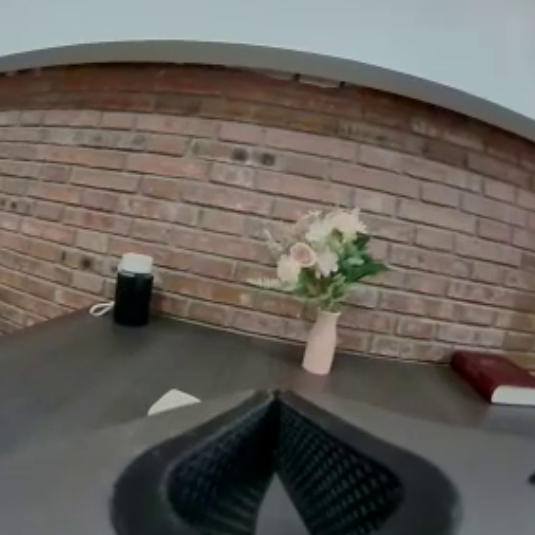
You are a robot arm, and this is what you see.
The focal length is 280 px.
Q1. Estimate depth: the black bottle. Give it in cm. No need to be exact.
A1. About 58 cm

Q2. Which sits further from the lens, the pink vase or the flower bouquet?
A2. The pink vase

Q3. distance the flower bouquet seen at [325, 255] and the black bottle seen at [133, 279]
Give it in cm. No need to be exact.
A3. About 40 cm

